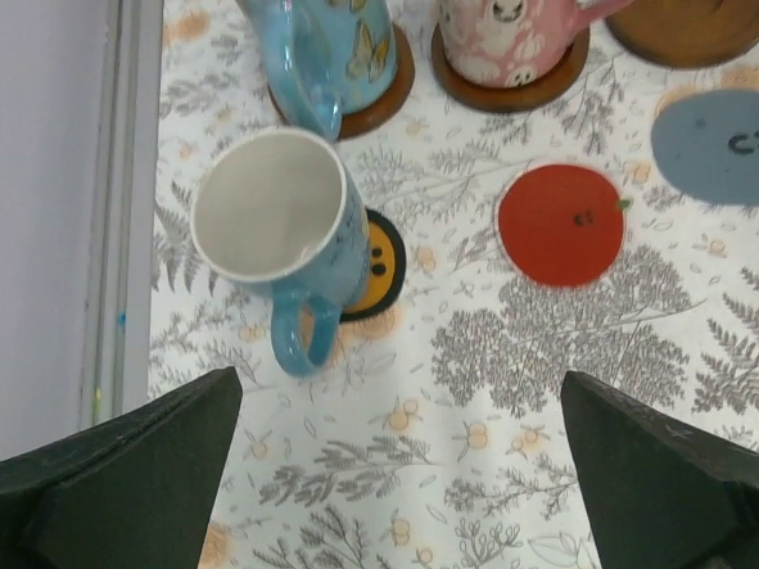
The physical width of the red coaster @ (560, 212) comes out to 7.6 centimetres.
